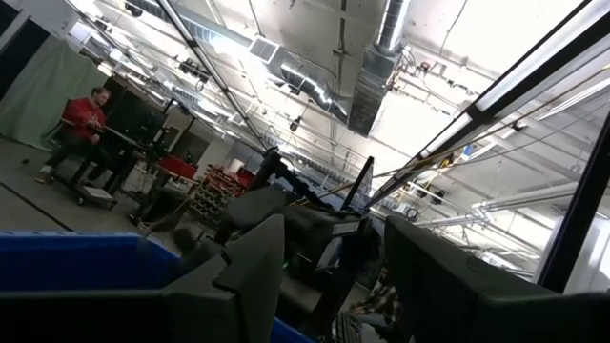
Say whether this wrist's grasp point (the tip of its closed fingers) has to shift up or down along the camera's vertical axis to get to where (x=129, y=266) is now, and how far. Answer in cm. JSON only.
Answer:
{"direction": "down", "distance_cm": 12.5}

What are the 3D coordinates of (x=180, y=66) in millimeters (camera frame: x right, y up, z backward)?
(-2070, 1754, -4994)

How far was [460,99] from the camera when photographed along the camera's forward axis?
280.7cm

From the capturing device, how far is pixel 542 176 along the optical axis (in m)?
3.276

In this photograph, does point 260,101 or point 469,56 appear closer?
point 469,56

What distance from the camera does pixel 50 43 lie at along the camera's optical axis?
3.833 metres

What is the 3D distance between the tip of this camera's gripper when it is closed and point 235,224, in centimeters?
29.7

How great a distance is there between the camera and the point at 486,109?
1.781m

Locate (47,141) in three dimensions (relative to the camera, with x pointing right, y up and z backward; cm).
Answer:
(-336.1, 41.8, -393.2)

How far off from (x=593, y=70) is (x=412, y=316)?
9.017 ft

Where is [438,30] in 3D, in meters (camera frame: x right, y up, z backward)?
(1.023, 1.116, -2.388)

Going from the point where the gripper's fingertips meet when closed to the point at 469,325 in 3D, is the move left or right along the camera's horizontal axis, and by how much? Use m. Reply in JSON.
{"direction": "right", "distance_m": 0.022}

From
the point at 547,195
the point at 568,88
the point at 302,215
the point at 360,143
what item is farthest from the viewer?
the point at 360,143

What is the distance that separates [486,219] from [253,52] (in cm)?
393.5

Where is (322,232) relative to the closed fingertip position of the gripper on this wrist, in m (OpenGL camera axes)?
(0.012, -0.069, -0.353)

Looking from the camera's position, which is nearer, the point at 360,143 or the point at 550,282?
the point at 550,282

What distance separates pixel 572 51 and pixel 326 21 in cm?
211.2

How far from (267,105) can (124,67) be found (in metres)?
2.393

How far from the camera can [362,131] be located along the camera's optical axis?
154.57 inches

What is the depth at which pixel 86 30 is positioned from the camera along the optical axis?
14.992 ft

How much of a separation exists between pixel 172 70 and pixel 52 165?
233.5 centimetres

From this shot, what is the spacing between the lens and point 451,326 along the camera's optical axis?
0.067 metres

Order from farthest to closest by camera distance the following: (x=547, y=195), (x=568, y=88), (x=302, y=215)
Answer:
(x=547, y=195) → (x=568, y=88) → (x=302, y=215)

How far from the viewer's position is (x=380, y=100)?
120.16 inches

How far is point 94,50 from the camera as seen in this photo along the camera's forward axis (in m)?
4.746

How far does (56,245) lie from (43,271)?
0.030m
